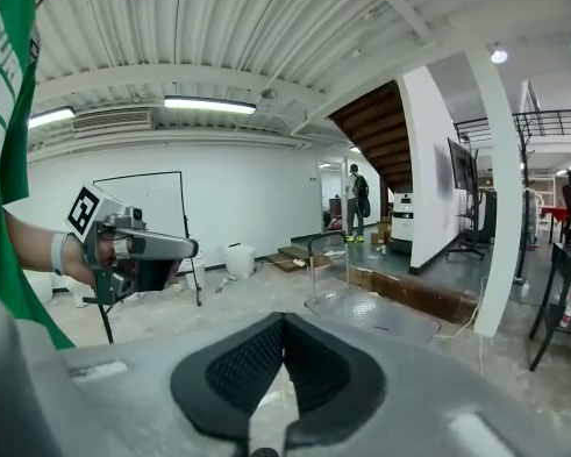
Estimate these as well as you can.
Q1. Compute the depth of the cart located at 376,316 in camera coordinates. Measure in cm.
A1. Somewhere near 133.2 centimetres.

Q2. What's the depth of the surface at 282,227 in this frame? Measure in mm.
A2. Depth: 3951 millimetres.

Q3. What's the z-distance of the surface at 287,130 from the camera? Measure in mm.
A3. About 3511 millimetres.

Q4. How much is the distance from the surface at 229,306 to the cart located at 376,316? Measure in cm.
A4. Somewhere around 163.6 centimetres.

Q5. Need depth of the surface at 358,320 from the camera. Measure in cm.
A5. The surface at 358,320 sits about 133.3 centimetres away.

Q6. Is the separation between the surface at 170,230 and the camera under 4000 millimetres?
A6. yes

